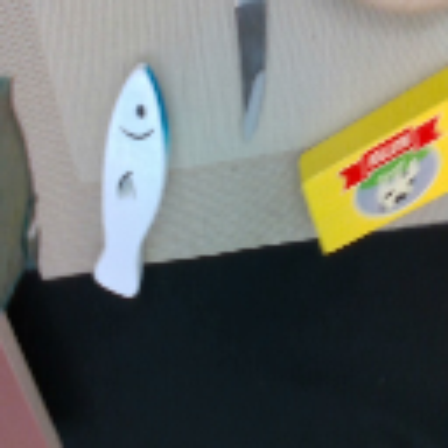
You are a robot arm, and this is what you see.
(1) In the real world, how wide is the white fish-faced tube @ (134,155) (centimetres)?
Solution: Close to 3.0 centimetres.
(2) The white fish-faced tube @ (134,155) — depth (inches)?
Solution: Somewhere near 8.5 inches.
